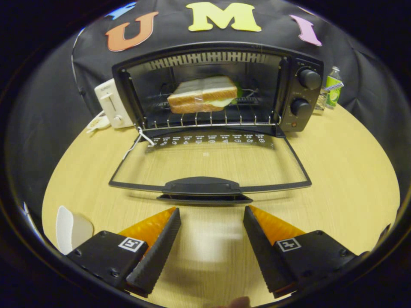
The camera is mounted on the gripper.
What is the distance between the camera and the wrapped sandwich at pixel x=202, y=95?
19.6 cm
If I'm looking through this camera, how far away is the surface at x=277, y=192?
16.4 cm
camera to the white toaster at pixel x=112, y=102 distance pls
25.5 cm
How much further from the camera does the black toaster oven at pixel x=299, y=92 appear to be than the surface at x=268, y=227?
6.7 cm
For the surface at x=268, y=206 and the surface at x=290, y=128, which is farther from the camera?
the surface at x=290, y=128
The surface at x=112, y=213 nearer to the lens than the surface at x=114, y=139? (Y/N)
Y
